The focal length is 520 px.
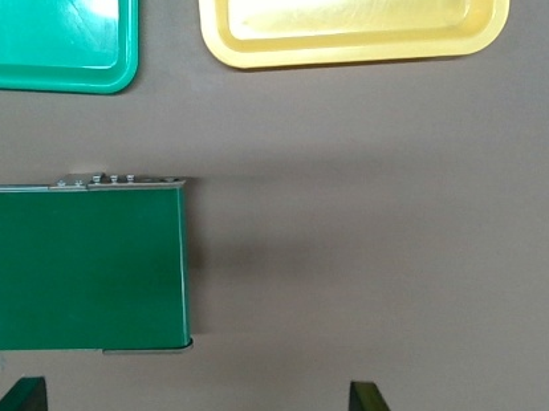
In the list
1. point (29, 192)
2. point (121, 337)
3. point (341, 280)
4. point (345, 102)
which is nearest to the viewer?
point (29, 192)

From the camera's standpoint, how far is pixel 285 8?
0.464 m

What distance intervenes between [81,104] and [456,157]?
1.194 ft

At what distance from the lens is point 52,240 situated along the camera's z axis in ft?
1.415

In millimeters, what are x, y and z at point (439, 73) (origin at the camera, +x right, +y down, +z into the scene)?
(153, -123, 490)

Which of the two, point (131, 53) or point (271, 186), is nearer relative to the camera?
point (131, 53)

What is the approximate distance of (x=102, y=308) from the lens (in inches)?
17.75

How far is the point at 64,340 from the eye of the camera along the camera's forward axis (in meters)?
0.455

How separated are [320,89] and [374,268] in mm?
189

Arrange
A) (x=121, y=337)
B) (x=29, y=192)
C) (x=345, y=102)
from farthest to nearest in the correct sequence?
(x=345, y=102), (x=121, y=337), (x=29, y=192)

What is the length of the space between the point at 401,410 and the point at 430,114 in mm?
325

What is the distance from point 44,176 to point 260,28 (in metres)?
0.252

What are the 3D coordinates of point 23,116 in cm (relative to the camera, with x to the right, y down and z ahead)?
(-23.9, -8.5, 47.1)

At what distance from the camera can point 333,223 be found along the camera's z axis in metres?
0.519

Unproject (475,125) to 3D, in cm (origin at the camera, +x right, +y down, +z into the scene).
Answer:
(19.1, -7.7, 50.5)

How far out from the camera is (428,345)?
0.561 metres

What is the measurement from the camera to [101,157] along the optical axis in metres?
0.486

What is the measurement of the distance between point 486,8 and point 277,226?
0.271 metres

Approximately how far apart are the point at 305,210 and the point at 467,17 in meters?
0.229

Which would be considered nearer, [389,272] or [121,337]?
[121,337]

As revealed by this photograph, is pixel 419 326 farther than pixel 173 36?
Yes

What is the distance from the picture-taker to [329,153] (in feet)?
1.644

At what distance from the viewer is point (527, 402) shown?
58.7cm
